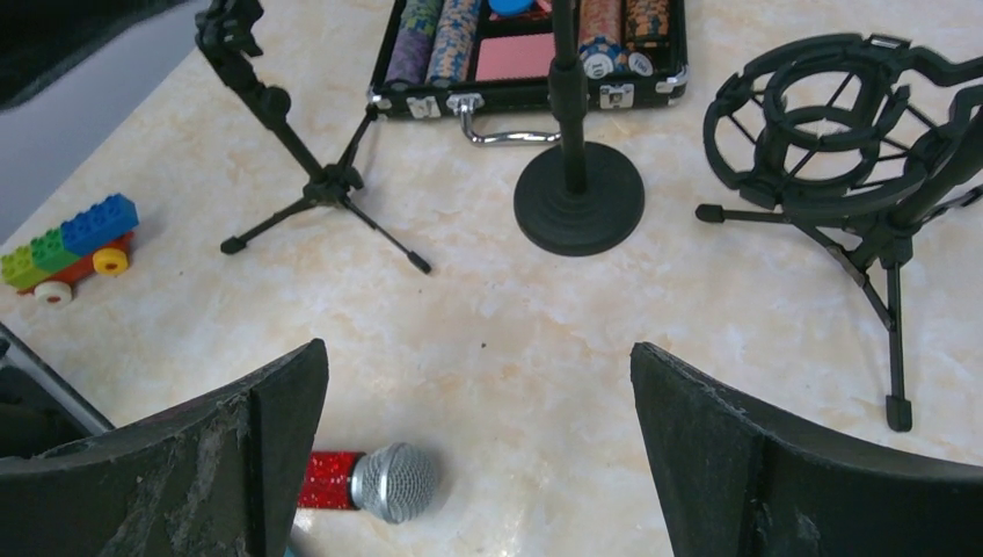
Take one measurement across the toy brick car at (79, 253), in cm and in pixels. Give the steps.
Physical size ≈ 13.0 cm
Opposite edges: (17, 289), (138, 221)
Size in pixels = √((138 - 17)² + (289 - 221)²) = 139 px
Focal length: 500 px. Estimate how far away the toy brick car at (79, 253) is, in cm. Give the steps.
Depth = focal length · physical size / size in pixels = 500 · 13.0 / 139 = 46.8 cm
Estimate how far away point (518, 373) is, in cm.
38.0
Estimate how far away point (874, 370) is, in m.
0.333
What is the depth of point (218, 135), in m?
0.565
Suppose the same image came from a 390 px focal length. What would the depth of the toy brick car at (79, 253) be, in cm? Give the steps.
Depth = focal length · physical size / size in pixels = 390 · 13.0 / 139 = 36.5 cm
